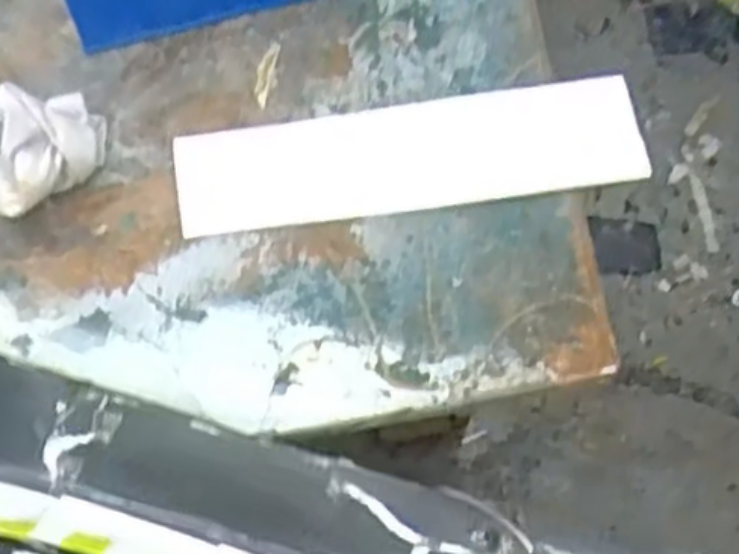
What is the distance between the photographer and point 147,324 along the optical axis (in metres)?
0.54

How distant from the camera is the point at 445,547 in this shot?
18.40 inches

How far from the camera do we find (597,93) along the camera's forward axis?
0.56 metres

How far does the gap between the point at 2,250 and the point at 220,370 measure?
13.8 cm

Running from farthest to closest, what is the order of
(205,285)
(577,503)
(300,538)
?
(577,503) → (205,285) → (300,538)

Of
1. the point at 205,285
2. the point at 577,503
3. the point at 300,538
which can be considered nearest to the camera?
the point at 300,538

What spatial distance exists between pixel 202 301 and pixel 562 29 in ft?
3.17

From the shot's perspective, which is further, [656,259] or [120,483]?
[656,259]

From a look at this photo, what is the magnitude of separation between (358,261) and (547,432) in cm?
77.6

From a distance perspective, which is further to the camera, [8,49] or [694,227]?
[694,227]

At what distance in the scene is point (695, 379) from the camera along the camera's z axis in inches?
50.57

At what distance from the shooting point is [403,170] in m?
0.55

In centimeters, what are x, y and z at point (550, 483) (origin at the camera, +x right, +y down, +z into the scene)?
(21.9, 25.1, 124.6)

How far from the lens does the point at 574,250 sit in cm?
54.3

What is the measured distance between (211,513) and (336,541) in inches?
2.35

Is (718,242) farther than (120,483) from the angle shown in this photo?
Yes

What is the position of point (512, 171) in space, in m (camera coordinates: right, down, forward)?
(0.077, -0.056, 0.551)

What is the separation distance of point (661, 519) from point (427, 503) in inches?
33.49

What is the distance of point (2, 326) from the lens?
54.1cm

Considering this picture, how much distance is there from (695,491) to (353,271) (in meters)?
0.85

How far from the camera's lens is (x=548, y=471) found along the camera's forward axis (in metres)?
1.25

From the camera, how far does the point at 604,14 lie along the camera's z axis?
138.5 centimetres

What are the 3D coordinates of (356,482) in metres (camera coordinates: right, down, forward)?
(-0.006, 0.095, 0.476)
